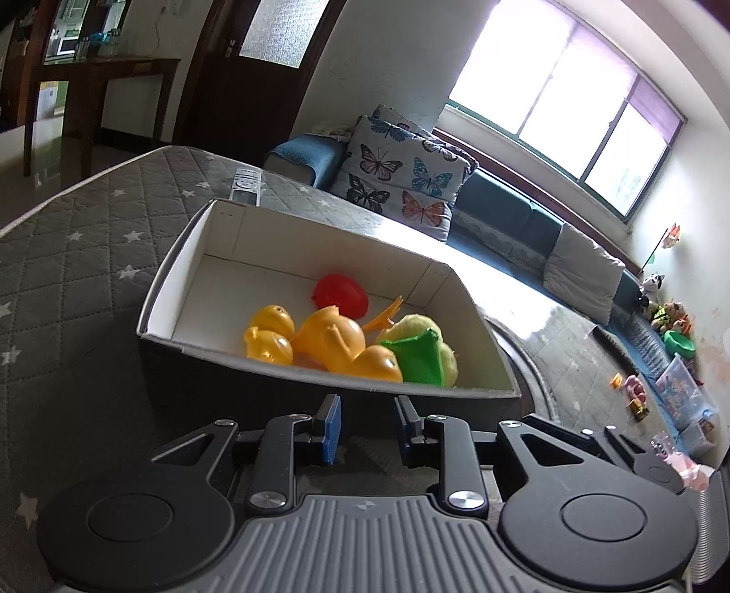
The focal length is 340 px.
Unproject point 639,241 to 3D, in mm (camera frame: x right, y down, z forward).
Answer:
(2392, -692, 2215)

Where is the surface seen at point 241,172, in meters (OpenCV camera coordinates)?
(-0.210, -0.246, 0.502)

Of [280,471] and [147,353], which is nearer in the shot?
[280,471]

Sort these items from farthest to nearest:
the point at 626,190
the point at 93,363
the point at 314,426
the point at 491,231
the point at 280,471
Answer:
the point at 626,190, the point at 491,231, the point at 93,363, the point at 314,426, the point at 280,471

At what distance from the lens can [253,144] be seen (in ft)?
6.496

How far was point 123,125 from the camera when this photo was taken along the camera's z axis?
5.761 feet

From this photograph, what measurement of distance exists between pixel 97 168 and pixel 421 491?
8.167 feet

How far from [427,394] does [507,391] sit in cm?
8.5

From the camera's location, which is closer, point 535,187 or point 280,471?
point 280,471

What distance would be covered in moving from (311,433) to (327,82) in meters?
2.072

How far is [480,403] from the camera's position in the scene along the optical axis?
23.9 cm

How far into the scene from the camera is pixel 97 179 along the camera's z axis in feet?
1.189

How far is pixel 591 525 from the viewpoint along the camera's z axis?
0.148ft

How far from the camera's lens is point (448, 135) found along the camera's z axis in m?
2.018

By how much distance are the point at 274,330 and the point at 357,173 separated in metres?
1.456

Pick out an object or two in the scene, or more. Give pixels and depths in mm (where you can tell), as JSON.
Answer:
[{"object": "remote control", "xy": [247, 185], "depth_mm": 471}, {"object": "pale yellow plush chick", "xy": [411, 326], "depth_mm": 288}, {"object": "red ball", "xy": [340, 294], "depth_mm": 334}, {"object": "grey star-quilted cover", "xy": [69, 256]}, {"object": "open box", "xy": [164, 292], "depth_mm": 196}]

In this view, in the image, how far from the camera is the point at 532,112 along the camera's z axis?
2094 millimetres

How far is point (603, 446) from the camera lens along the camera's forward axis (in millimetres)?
167
